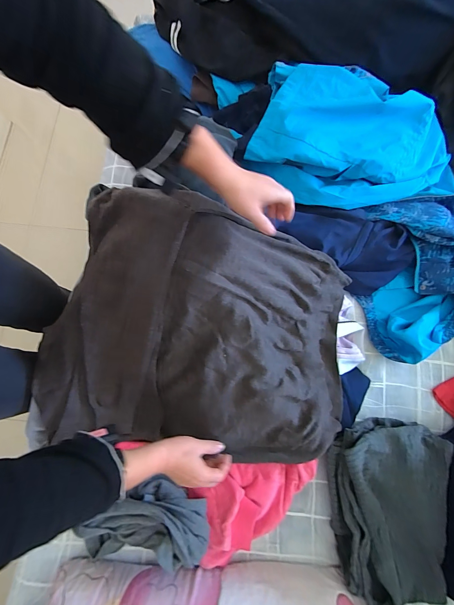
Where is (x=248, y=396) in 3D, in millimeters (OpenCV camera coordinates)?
(39, 170, 498)

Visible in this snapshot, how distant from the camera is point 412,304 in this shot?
0.637 meters

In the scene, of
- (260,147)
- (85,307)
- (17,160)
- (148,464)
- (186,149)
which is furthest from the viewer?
(17,160)

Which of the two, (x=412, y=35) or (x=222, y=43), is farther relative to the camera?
(x=222, y=43)

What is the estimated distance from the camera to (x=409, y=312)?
25.01 inches

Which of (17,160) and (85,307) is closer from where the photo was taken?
(85,307)

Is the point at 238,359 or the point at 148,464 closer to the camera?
the point at 148,464

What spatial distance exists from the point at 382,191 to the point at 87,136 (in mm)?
1212

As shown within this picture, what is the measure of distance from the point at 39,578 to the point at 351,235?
91.7 cm

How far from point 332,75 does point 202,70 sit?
29.1cm

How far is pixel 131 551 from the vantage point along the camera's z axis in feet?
1.786

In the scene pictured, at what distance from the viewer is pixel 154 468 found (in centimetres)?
37.9

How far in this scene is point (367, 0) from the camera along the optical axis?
48.6cm

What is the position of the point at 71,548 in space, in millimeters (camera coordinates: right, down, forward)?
(-305, 481, 538)

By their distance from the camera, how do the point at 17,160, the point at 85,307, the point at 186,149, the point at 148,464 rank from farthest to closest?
the point at 17,160 > the point at 85,307 > the point at 148,464 > the point at 186,149

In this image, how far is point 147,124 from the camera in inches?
11.53

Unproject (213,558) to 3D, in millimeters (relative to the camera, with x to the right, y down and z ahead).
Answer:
(-25, 467, 501)

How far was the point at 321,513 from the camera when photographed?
0.572 metres

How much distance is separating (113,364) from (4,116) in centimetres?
126.7

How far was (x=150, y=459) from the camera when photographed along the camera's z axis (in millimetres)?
377

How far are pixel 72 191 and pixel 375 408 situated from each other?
4.433ft

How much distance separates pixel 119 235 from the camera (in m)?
0.454

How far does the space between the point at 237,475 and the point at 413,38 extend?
0.867 m
